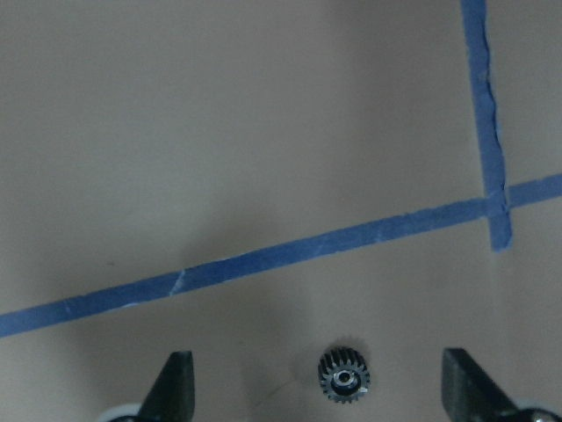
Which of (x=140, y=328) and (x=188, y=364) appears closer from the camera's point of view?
(x=188, y=364)

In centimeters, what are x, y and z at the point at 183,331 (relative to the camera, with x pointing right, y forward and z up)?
(-4.4, 17.8, -5.2)

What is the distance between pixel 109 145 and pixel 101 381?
0.104m

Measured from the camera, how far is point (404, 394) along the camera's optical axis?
191 millimetres

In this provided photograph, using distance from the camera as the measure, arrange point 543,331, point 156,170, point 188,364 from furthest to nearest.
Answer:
point 543,331 → point 156,170 → point 188,364

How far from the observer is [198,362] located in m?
0.182

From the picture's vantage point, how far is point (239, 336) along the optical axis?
0.180 metres

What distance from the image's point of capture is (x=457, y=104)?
0.165 metres

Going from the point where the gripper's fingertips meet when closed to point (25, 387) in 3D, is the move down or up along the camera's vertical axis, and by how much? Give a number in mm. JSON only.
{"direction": "down", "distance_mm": 20}

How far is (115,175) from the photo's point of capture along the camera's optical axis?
16.4cm

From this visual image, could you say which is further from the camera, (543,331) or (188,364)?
(543,331)

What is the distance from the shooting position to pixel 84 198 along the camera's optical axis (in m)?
0.165

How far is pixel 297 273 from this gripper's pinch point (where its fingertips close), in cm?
3.5

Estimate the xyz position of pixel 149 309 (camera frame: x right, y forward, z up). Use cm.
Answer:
(-5.8, 17.6, -4.2)

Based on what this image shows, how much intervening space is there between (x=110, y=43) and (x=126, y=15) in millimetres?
12

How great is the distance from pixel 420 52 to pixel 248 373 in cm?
15.4

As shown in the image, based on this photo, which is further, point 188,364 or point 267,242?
point 267,242

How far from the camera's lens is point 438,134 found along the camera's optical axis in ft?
0.547

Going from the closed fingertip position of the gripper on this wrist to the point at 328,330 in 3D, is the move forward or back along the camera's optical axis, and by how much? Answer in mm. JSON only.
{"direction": "forward", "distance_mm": 22}

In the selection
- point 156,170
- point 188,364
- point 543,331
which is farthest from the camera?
point 543,331

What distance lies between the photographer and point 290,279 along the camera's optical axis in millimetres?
176

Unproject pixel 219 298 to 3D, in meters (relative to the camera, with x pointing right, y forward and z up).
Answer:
(-0.028, 0.176, -0.037)

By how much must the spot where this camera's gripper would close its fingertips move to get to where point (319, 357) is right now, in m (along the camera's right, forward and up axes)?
(0.004, 0.024, -0.008)

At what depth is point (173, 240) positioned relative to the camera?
170 millimetres

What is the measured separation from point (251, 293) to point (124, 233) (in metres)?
0.059

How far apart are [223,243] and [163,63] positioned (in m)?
0.075
